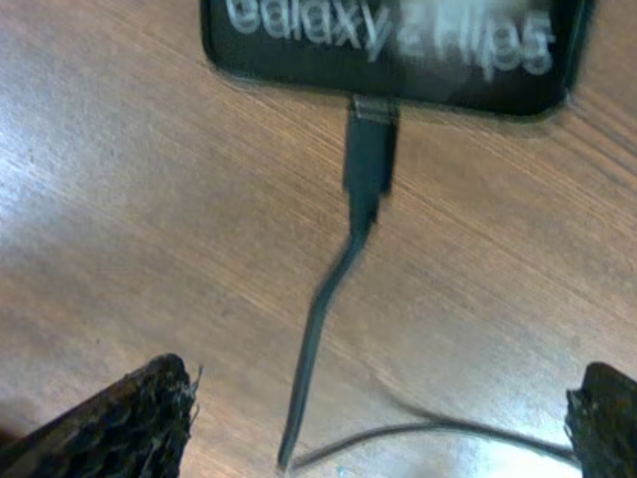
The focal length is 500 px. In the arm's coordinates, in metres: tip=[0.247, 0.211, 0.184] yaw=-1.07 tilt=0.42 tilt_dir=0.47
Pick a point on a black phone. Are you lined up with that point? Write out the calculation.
Black phone: at (419, 15)
Where the gripper would land: (384, 259)
Error right in the picture ≈ 0.005 m
Error up in the picture ≈ 0.066 m
Picture right, in the arm's axes = (cos(yaw), sin(yaw)) = (cos(-1.07), sin(-1.07)) = (0.480, -0.877)
Picture up, in the arm's axes = (-sin(yaw), cos(yaw)) = (0.877, 0.480)
Move = error right × picture right + error up × picture up = 0.005 × (0.480, -0.877) + 0.066 × (0.877, 0.480) = (0.060, 0.027) m
Goal = tip + move = (0.247, 0.211) + (0.060, 0.027) = (0.307, 0.238) m
Length of the move = √(0.060² + 0.027²) = 0.066 m
Lined up (within 0.02 m)? 0.066 ≥ 0.02, so no
